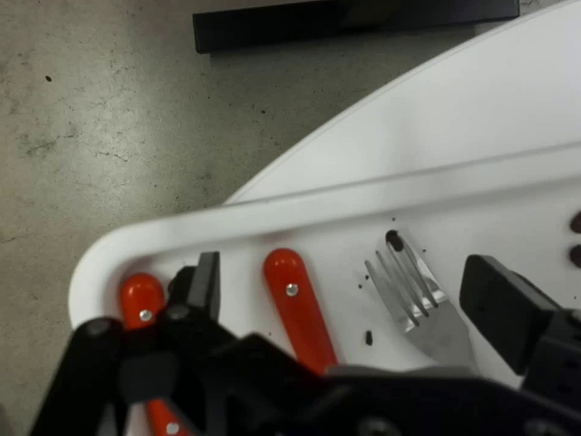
Question: Tell me the distance from the viewpoint to the fork at pixel (440,330).
Answer: It's about 19.8 cm away.

Question: How far from the camera would you say pixel (25,195) is?
Answer: 87.0 cm from the camera.

Question: Quick one: pixel (230,372) nearer the lens than pixel (6,383)?
Answer: Yes

Question: How far from the camera would you say pixel (40,374) is?
Answer: It's 91.0 cm away.

Question: How far is the fork at pixel (440,330) located from pixel (355,160)?
Answer: 8.2 cm

Question: distance pixel (236,172) and pixel (40,374)
Answer: It comes to 60.3 cm.

